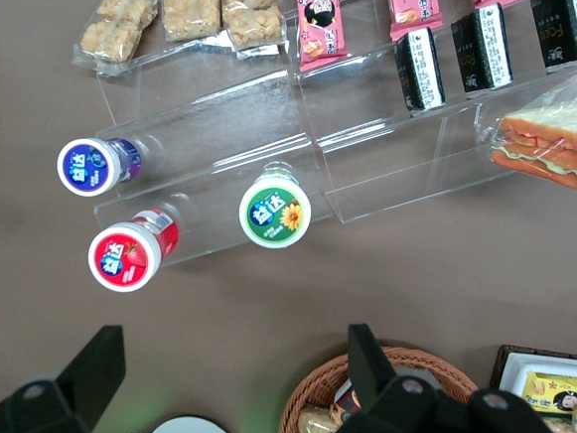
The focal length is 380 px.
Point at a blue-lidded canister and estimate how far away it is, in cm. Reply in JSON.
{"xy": [90, 166], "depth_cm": 35.8}
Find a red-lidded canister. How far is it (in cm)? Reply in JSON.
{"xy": [124, 255], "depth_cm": 30.6}
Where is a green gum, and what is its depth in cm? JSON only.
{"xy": [275, 213], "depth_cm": 29.3}
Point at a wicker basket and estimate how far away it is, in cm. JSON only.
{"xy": [324, 396], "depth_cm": 53.0}
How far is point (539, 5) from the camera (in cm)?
36.9
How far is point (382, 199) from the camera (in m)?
0.518
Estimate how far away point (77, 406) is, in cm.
10.5
